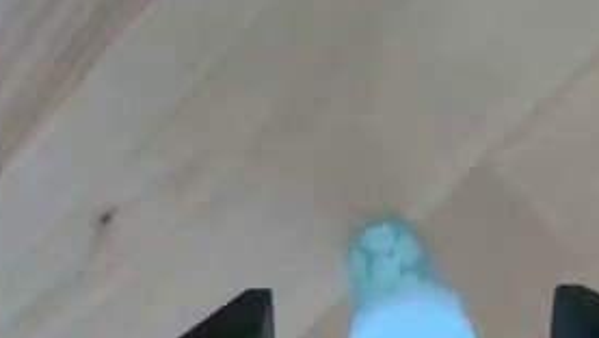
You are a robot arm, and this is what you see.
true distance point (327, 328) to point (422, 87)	74 millimeters.
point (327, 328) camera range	205 millimeters.
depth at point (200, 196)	199 millimeters.
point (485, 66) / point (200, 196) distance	86 millimeters.
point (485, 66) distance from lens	188 millimeters.
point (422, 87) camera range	190 millimeters.
